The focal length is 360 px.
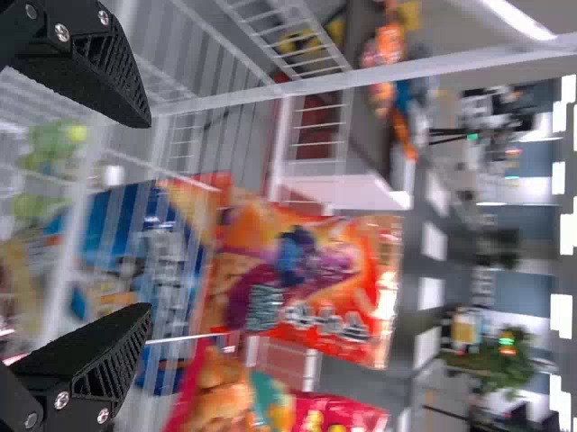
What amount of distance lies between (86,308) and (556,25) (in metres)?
2.07

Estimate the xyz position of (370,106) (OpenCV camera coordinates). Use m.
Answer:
(0.289, -0.398, 1.308)

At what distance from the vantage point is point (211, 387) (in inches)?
13.84

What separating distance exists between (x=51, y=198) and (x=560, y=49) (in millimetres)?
808

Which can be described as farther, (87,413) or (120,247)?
(120,247)

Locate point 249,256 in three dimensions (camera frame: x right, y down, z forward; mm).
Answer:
(-45, 45, 374)

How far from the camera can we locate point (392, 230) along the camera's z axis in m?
0.40

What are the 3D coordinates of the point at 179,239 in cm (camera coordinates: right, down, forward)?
(-12.6, 2.9, 39.6)

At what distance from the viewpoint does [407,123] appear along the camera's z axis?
4.965ft

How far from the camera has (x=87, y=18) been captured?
0.11 meters

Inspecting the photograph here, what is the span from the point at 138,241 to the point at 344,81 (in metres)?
0.32

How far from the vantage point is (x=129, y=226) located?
0.39m

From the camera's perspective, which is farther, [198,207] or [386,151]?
[386,151]

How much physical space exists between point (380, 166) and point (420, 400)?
202.28 inches

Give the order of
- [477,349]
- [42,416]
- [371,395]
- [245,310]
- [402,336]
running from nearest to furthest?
[42,416] → [245,310] → [371,395] → [402,336] → [477,349]

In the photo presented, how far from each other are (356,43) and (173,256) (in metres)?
1.08

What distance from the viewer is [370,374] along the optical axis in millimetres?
3874

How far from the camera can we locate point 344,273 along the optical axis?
37.0cm

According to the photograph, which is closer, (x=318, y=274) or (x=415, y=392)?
(x=318, y=274)

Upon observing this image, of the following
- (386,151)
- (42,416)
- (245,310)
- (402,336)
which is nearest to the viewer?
(42,416)

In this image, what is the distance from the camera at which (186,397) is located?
1.173ft

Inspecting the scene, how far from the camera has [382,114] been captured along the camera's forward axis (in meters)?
1.39

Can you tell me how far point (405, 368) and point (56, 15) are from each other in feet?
17.97
